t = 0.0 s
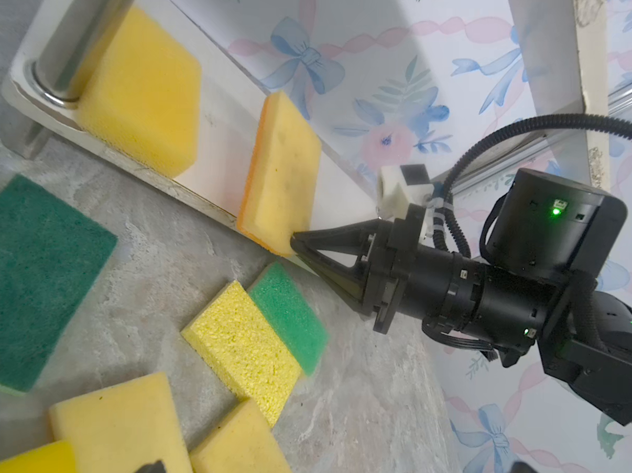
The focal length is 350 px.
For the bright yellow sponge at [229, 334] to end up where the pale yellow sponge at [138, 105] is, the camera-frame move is 1.2 inches to the left, 6.2 inches up and 3.9 inches back.
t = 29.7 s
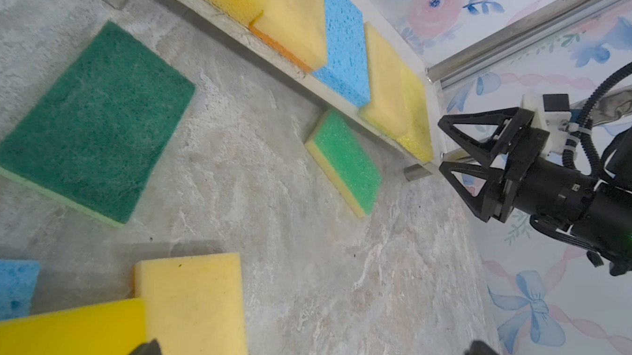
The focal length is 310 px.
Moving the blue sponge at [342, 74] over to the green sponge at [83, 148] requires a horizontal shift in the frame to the left.
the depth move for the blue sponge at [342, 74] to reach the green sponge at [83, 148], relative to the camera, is closer
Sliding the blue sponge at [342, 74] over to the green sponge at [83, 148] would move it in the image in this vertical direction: down.
